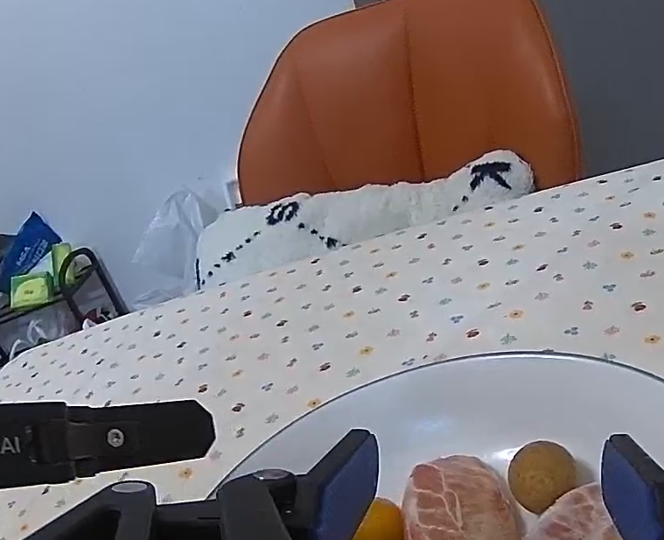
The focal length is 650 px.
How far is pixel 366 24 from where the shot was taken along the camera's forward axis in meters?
0.82

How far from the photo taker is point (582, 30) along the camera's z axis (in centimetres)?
149.7

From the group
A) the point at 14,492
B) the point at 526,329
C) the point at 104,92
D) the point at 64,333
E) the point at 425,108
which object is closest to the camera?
the point at 526,329

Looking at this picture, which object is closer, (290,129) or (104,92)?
(290,129)

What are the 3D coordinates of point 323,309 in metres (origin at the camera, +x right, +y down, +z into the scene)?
(-0.006, 0.026, 0.440)

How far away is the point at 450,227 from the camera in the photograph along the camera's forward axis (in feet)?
1.57

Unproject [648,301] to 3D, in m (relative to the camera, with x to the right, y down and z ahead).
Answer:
(0.161, 0.016, 0.306)

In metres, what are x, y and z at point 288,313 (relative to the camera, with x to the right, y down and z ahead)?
(-0.031, 0.030, 0.454)

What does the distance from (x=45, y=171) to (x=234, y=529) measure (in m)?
2.02

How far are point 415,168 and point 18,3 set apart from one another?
4.859 feet

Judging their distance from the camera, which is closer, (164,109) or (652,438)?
(652,438)

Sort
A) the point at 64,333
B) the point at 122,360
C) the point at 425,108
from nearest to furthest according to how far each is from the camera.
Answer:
the point at 122,360, the point at 425,108, the point at 64,333

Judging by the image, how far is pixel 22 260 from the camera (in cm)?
187.8

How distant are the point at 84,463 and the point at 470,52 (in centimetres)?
67.2

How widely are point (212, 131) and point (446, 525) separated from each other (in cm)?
166.5

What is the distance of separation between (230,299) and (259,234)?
0.987 ft

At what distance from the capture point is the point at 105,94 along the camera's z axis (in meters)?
1.74

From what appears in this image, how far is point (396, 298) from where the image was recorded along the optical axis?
414 millimetres

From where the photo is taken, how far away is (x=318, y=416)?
267mm

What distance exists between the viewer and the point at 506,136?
68.5 centimetres

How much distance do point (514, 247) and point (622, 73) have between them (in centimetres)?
137.0

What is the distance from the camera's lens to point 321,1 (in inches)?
61.83
